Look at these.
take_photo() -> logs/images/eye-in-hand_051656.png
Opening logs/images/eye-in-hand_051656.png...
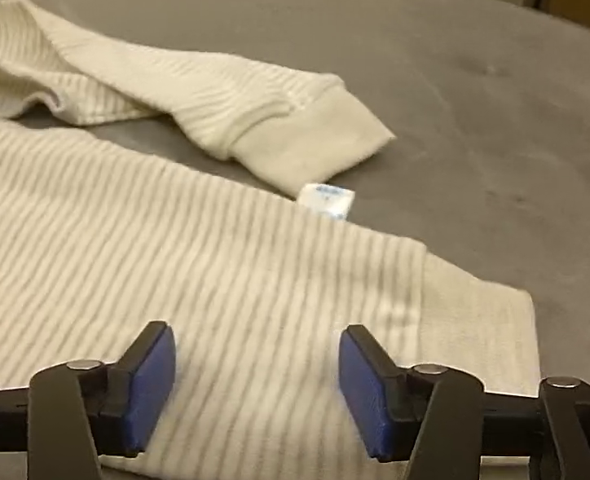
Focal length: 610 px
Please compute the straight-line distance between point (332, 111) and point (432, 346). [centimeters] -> 13.0 centimetres
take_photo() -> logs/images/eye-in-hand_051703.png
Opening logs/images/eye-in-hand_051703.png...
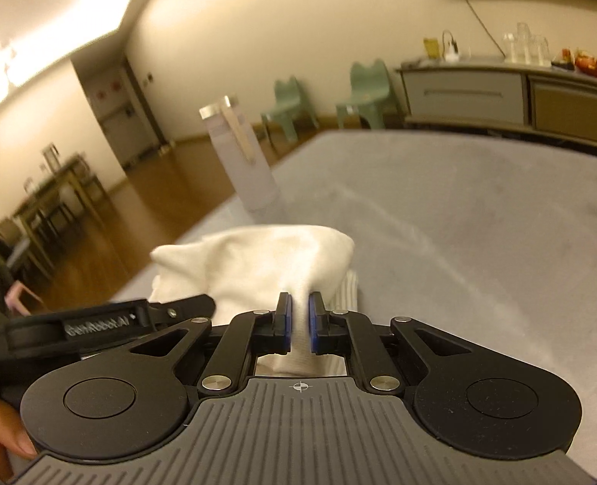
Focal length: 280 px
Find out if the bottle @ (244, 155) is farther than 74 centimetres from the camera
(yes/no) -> no
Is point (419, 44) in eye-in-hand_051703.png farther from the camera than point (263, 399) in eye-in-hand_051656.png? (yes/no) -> yes
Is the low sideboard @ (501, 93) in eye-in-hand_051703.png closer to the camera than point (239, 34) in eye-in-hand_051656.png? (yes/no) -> no
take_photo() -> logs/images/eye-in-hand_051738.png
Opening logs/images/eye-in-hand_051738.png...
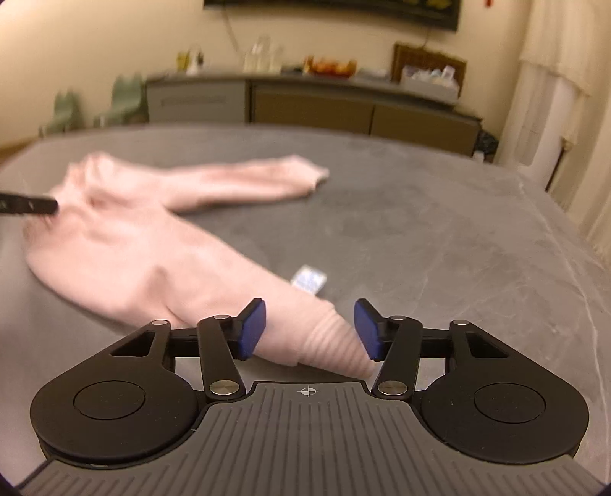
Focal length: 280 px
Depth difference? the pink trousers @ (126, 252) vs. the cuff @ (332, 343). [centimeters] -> 6.2 centimetres
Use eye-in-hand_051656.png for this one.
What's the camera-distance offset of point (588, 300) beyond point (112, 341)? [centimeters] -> 2.9 centimetres
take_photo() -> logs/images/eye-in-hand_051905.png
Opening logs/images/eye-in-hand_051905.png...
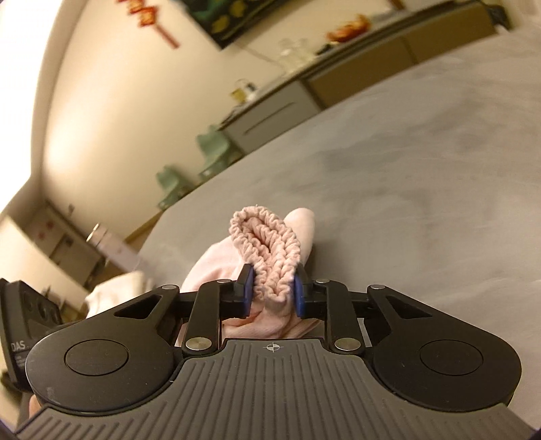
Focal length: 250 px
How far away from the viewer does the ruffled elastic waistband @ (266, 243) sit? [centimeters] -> 15.6 centimetres
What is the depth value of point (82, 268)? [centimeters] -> 404.0 centimetres
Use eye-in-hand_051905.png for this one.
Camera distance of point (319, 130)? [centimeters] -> 42.8 centimetres
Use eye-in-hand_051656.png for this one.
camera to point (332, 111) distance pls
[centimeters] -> 25.2 centimetres
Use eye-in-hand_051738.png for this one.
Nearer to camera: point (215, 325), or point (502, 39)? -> point (215, 325)
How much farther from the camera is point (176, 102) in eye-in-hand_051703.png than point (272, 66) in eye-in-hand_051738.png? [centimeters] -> 236.9 centimetres
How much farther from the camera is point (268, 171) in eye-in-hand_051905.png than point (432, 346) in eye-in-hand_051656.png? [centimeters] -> 29.6 centimetres
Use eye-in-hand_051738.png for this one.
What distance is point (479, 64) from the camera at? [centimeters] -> 121.6 centimetres
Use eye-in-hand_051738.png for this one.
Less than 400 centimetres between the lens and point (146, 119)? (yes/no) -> yes
